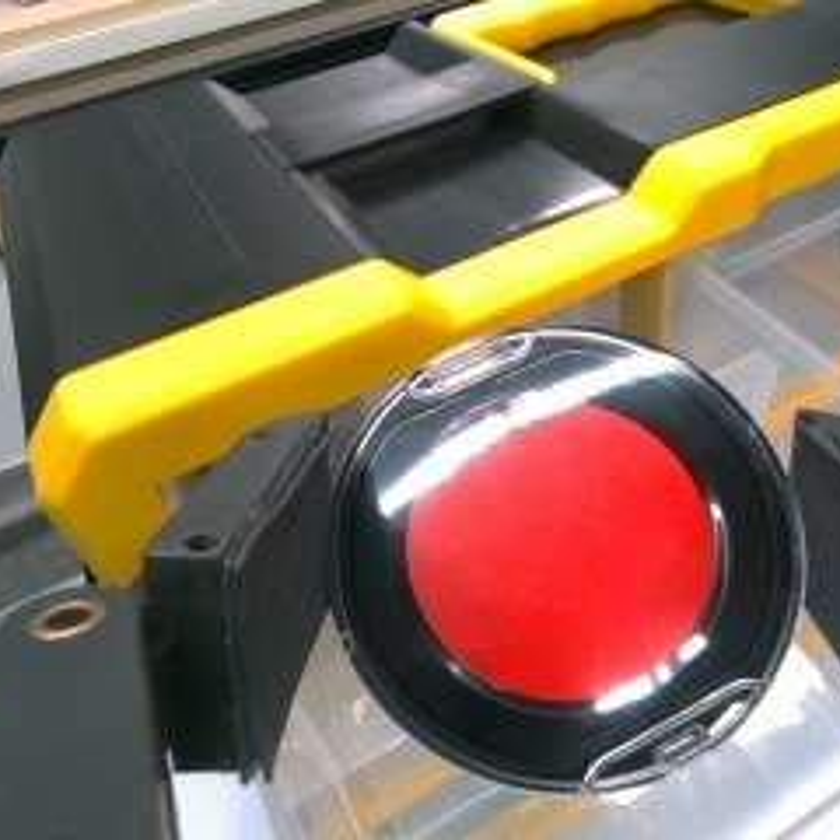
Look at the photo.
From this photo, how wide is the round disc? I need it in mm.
51
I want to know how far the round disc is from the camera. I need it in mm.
82
